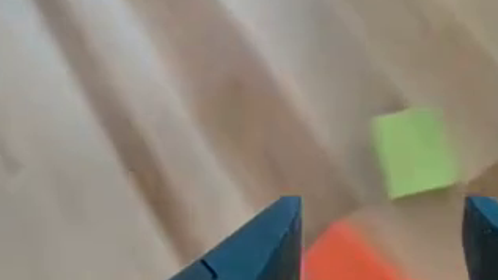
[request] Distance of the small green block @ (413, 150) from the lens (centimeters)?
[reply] 21.0 cm.
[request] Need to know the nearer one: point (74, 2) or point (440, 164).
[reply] Point (440, 164).
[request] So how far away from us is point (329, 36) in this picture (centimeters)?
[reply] 24.2 cm.
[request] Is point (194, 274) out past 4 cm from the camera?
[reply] Yes.
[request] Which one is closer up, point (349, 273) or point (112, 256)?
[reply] Point (349, 273).
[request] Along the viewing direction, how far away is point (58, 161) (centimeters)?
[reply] 27.5 cm.
